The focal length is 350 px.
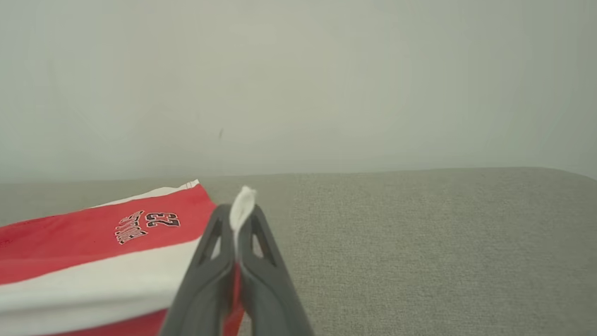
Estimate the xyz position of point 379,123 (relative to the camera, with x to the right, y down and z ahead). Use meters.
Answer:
(0.121, -0.067, 0.556)

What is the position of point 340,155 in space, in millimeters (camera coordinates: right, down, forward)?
(67, -19, 581)

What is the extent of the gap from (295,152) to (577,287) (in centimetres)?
39.5

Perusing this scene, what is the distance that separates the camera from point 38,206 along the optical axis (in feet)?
1.292

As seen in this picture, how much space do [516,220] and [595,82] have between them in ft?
1.017

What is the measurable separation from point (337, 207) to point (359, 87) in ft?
0.773

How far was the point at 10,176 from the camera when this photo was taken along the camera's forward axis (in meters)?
0.628

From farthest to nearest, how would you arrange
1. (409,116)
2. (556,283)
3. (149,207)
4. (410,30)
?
(409,116) → (410,30) → (149,207) → (556,283)

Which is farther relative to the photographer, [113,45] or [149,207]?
[113,45]

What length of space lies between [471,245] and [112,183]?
434 millimetres

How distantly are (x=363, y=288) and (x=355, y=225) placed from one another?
79mm

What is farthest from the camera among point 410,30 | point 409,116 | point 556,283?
point 409,116

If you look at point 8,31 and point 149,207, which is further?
point 8,31

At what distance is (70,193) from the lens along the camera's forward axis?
1.400ft

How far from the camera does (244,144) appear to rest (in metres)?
0.580

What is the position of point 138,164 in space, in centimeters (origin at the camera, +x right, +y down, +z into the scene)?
(-29.4, -0.8, 60.4)

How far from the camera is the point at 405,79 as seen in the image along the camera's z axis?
1.728 ft

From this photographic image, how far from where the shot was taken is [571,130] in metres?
0.547

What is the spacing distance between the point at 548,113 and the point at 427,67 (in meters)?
0.186

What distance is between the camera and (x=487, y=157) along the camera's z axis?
0.570 metres

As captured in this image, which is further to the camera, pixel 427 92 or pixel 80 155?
pixel 80 155

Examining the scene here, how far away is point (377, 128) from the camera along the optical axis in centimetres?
55.9

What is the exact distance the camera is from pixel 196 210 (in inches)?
14.37
